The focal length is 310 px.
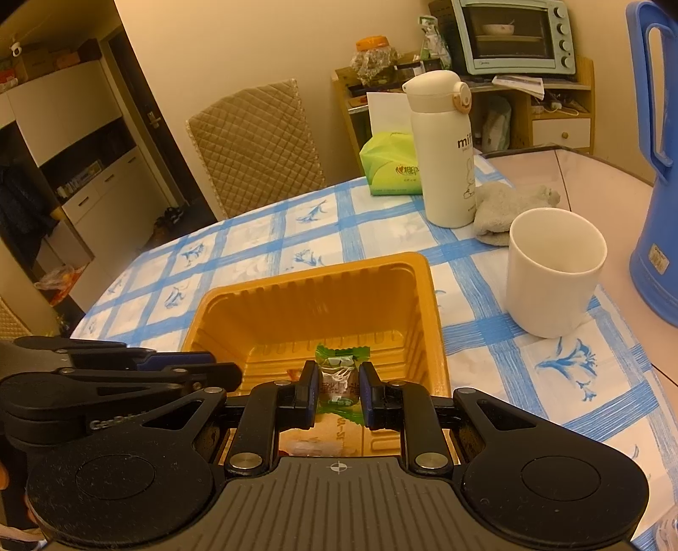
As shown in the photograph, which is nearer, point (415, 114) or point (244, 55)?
point (415, 114)

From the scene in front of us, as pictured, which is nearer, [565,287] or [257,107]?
[565,287]

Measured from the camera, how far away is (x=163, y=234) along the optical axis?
2574mm

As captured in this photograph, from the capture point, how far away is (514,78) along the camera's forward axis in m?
0.713

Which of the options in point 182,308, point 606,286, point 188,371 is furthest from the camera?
point 182,308

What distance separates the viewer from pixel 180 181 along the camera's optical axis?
2.898 m

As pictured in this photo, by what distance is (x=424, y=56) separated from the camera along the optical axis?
901mm

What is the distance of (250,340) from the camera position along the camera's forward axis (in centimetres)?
31.7

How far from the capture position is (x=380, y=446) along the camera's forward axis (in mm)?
214

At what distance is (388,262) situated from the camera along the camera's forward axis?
10.23 inches

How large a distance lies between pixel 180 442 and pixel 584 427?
0.836 feet

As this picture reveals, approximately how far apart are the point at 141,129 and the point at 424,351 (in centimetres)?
336.5

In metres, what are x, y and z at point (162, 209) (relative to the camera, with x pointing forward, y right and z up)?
(2.780, -1.774, 0.851)

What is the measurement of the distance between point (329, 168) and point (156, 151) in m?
2.377

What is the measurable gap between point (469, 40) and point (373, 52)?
1.072ft

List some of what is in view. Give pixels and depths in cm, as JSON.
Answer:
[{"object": "green candy", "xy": [338, 377], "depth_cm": 13.2}]

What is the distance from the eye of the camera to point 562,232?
22.0 centimetres

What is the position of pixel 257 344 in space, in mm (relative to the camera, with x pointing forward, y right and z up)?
(320, -84, -53)
